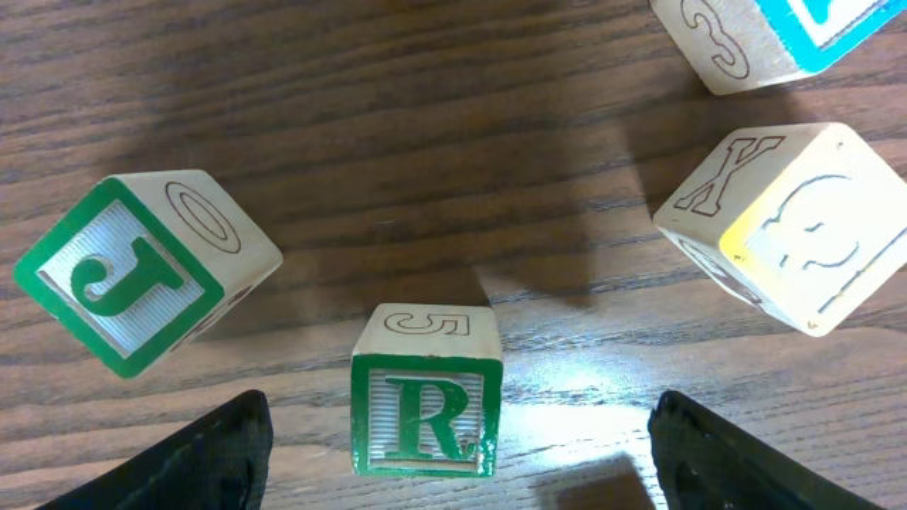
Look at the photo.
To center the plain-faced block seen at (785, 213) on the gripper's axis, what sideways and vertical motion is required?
Move the gripper 0.060 m to the right and 0.043 m up.
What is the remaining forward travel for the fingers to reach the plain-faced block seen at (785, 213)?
That'd be 0.007 m.
